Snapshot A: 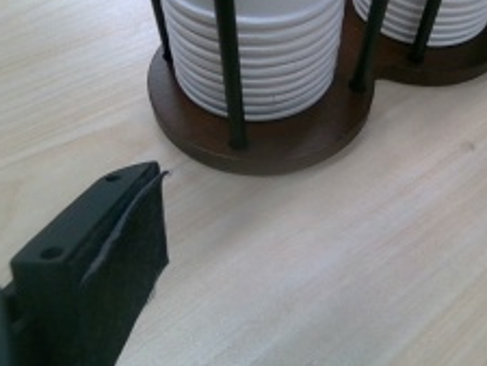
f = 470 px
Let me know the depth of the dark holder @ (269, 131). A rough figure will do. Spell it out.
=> Two hundred millimetres
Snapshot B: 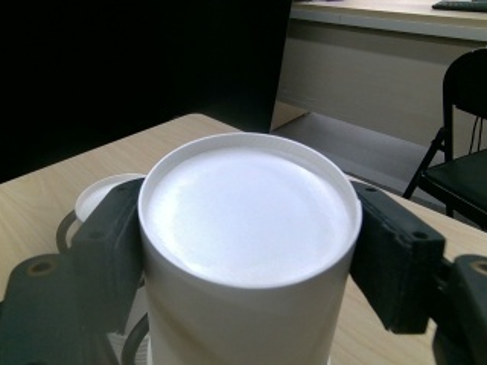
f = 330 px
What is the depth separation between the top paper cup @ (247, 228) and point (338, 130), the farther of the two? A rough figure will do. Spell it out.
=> One thousand nine hundred fifty-seven millimetres
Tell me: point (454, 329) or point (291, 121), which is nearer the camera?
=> Point (454, 329)
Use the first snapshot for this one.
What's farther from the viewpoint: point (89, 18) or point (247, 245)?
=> Point (89, 18)
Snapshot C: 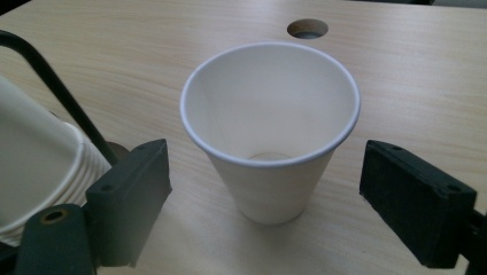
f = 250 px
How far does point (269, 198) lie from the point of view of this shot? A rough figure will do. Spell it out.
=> One hundred eighteen millimetres
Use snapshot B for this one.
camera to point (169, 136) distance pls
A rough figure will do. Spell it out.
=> Five hundred ninety-six millimetres
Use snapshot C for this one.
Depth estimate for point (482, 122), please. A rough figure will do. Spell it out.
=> One hundred ninety millimetres
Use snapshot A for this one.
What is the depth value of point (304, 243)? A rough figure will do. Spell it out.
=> One hundred eighty-two millimetres
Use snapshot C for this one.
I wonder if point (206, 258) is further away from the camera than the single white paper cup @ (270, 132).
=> No
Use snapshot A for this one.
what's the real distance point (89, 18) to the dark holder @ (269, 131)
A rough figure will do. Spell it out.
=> One hundred thirty-five millimetres
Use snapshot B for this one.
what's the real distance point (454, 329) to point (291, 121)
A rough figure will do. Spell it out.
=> Two thousand one hundred sixty millimetres
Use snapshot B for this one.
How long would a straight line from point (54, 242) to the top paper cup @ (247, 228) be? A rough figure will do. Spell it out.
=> Three hundred sixty millimetres
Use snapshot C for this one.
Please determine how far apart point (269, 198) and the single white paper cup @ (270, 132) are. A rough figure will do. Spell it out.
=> Sixty-six millimetres
